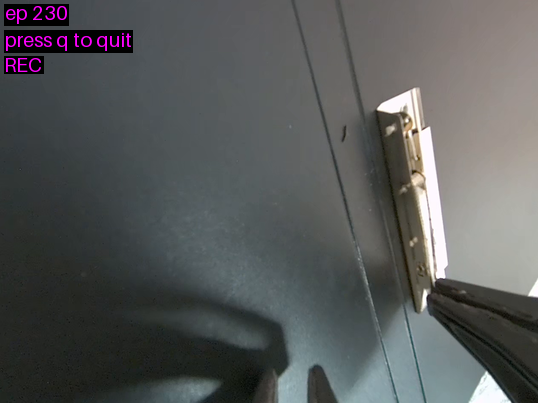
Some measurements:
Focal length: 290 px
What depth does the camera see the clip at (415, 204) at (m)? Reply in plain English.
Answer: Looks like 0.119 meters.
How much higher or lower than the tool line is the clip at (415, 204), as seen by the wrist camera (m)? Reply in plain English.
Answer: 0.039 meters up.
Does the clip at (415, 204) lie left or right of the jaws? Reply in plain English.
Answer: Confirmed: right.
